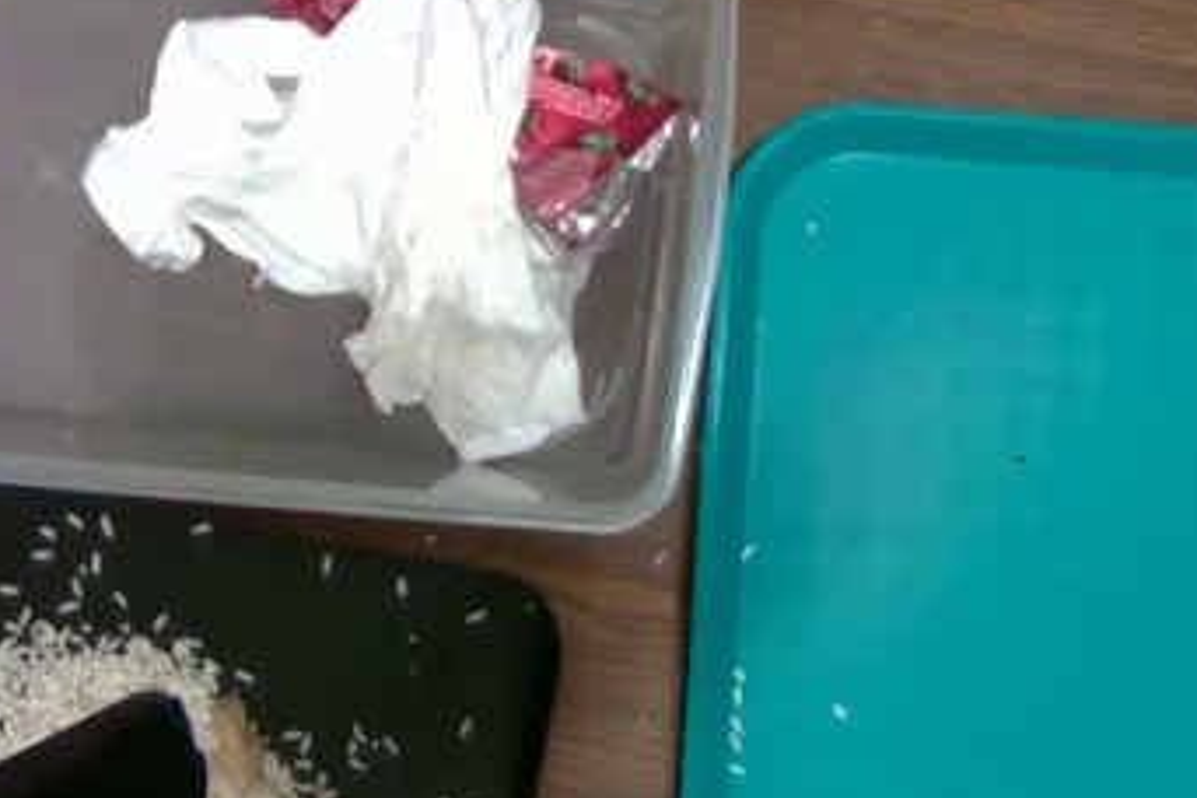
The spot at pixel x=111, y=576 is 0 millimeters above the table.
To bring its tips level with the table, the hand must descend 296 millimeters.
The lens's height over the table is 393 millimeters.
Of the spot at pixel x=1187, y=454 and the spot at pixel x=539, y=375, the spot at pixel x=1187, y=454 is lower.
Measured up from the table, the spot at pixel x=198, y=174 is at 28 millimeters.
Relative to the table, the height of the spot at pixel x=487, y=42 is 60 millimeters.
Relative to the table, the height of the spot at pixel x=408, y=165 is 50 millimeters.
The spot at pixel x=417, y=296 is 42 millimeters above the table.
